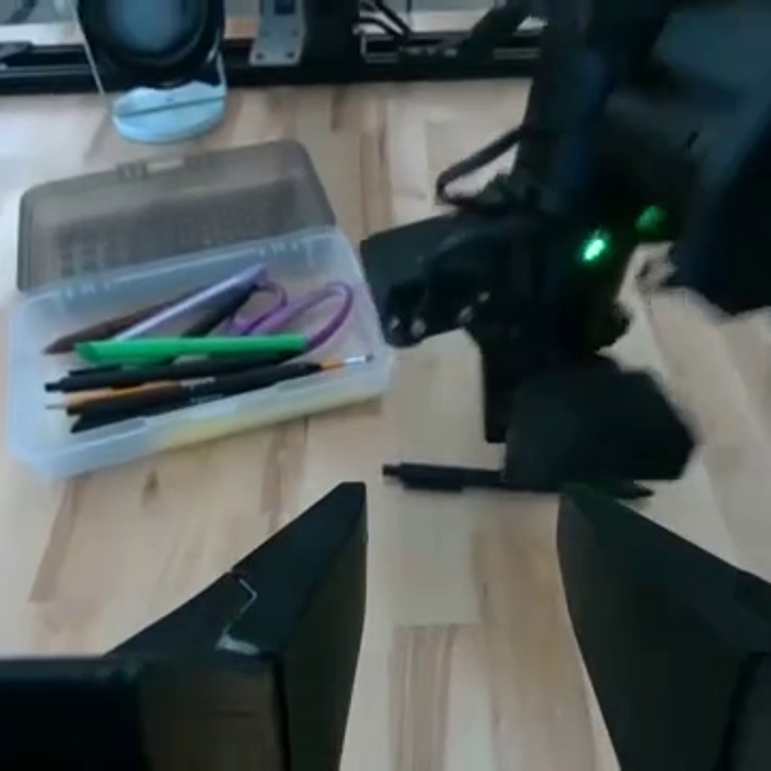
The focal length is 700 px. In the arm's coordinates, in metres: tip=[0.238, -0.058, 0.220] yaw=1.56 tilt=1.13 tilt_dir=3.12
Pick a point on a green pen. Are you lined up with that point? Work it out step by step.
Green pen: pixel (148, 350)
Going straight down, the gripper lands: below the image
Gap right in the image ≈ -0.154 m
Gap up in the image ≈ 0.237 m
Image right, in the arm's axes = (cos(yaw), sin(yaw)) = (cos(1.56), sin(1.56)) = (0.011, 1.000)
Image up, in the arm's axes = (-sin(yaw), cos(yaw)) = (-1.000, 0.011)
Move = gap right × image right + gap up × image up = -0.154 × (0.011, 1.000) + 0.237 × (-1.000, 0.011) = (-0.239, -0.151) m
New position = tip + move = (0.238, -0.058) + (-0.239, -0.151) = (-0.001, -0.209) m
Length of the move = √((-0.239)² + (-0.151)²) = 0.283 m
Lined up (within 0.02 m)? 0.283 ≥ 0.02, so no
